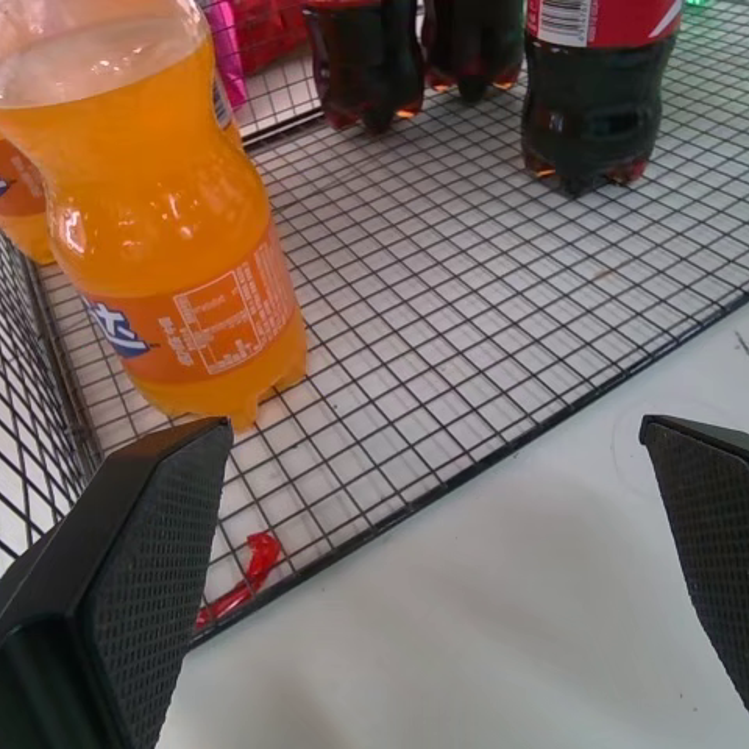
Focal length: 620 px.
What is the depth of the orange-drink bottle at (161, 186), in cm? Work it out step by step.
True span ≈ 6.0 cm
Opposite edges: (51, 247), (240, 144)
Span in pixels = √((240 − 51)² + (247 − 144)²) = 215 px
Distance from the camera = focal length × true span ÷ span in pixels = 620 × 6.0 ÷ 215 = 17.3 cm
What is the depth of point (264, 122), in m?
0.364
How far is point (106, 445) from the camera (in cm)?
21.4
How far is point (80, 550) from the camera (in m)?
0.065
